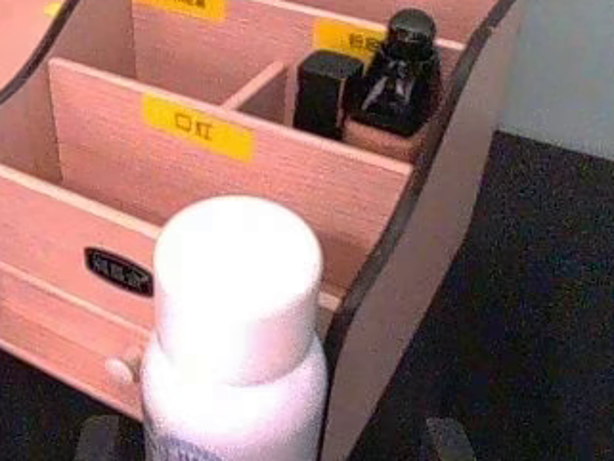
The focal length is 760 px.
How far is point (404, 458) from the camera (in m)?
0.284
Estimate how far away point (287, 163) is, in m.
0.273
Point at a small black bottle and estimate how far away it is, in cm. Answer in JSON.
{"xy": [398, 90], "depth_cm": 26.3}
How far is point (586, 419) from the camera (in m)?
0.300
